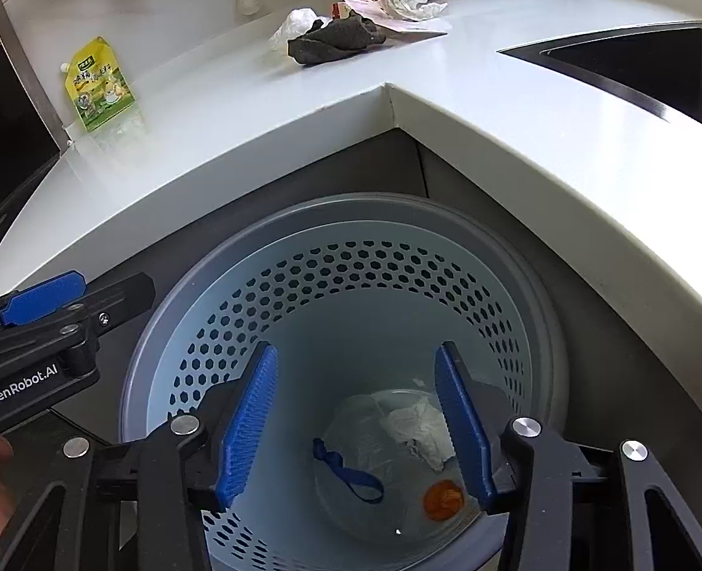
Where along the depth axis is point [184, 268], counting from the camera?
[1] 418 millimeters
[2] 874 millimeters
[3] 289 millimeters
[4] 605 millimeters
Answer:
3
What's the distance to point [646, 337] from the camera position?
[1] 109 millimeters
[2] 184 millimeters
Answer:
1
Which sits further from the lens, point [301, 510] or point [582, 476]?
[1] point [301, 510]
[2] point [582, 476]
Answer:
1
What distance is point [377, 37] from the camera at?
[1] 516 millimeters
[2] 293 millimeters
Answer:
2
